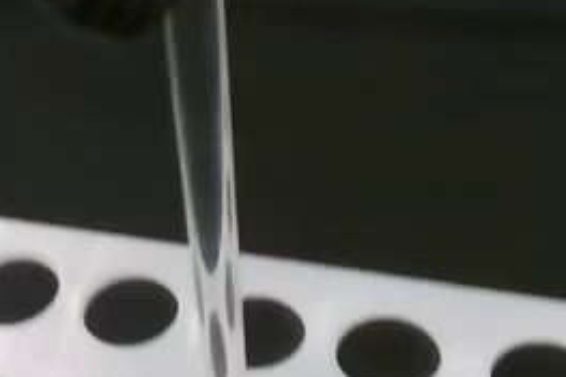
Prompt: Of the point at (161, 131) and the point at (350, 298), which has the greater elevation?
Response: point at (350, 298)

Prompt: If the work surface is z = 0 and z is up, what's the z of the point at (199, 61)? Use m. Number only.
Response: 0.185

